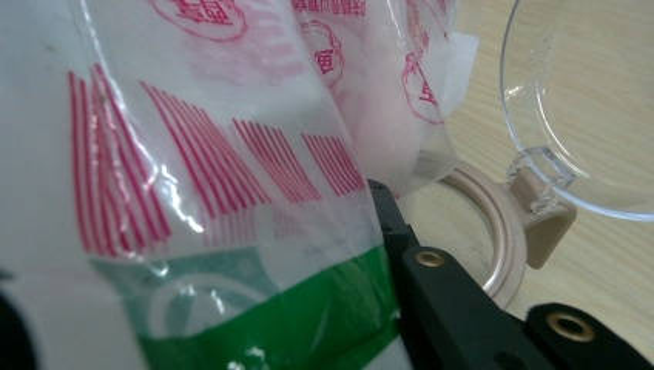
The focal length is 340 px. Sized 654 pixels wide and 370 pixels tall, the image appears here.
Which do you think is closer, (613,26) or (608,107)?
(608,107)

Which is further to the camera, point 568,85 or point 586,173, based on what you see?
point 568,85

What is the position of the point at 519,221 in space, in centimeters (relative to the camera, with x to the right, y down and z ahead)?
(6.9, 1.3, 11.9)

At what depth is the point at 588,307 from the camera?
17.9 centimetres

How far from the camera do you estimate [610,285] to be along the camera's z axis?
18.4 centimetres

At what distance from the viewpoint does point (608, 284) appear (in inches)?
7.27

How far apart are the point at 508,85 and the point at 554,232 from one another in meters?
0.068

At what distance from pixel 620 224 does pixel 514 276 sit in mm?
168

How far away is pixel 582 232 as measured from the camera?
20.5cm

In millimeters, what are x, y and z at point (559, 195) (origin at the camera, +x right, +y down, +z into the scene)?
(79, 4, 112)

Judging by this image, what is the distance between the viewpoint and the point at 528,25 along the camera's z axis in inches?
4.35

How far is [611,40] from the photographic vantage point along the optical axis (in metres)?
0.307

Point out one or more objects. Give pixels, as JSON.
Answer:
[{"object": "green band", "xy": [224, 324]}]

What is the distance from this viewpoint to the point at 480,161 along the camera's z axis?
250 millimetres

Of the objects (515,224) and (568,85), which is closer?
(515,224)

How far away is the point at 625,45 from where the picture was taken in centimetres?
30.1

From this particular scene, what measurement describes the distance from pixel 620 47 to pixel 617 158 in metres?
0.141

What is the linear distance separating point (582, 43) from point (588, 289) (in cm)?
24.7
